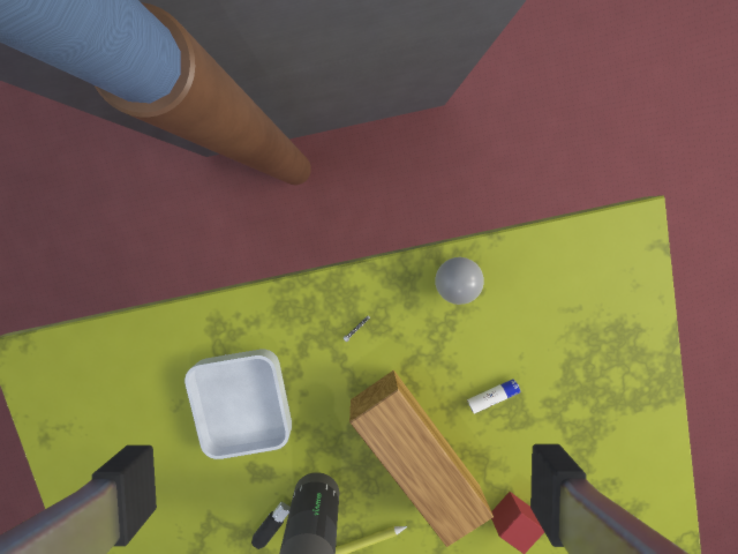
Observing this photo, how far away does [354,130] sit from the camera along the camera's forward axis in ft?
3.853

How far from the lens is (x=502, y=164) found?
47.12 inches

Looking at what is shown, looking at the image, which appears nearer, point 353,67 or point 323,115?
point 353,67

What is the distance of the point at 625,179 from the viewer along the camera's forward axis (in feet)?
3.972

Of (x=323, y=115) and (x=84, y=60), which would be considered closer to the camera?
(x=84, y=60)

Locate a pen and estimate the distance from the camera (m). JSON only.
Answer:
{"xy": [369, 540], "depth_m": 0.431}

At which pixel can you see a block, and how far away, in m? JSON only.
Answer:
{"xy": [419, 458], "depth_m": 0.375}

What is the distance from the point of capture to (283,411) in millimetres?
397

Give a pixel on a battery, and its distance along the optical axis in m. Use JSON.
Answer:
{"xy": [494, 396], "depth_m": 0.405}

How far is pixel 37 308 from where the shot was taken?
4.031 feet

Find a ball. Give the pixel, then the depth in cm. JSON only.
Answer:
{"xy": [459, 281], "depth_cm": 35.8}

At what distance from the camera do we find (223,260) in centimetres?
122.0

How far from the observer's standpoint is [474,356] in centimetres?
41.2

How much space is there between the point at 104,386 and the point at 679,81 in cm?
150.9

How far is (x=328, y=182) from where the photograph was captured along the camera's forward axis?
1.194m

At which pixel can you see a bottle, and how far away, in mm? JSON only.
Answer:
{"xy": [313, 516], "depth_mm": 365}

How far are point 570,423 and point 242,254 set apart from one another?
1.000m

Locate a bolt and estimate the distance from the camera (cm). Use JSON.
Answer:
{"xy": [355, 329], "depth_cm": 40.1}

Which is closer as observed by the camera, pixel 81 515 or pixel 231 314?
pixel 81 515

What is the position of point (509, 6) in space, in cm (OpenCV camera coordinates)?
(20.1, -38.7, 60.2)

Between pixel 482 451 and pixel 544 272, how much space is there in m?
0.191

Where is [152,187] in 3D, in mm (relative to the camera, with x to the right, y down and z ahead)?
(-610, -252, 1185)

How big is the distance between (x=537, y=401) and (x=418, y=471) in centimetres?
14.2
